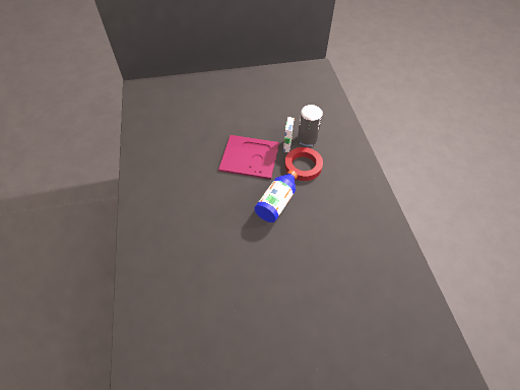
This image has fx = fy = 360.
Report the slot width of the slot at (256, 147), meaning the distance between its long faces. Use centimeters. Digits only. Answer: 3.7
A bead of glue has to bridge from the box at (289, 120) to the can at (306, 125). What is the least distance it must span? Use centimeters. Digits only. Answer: 1.9
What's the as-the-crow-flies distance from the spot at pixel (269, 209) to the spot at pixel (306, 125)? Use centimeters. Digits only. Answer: 30.9
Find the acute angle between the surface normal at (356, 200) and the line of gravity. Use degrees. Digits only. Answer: 0
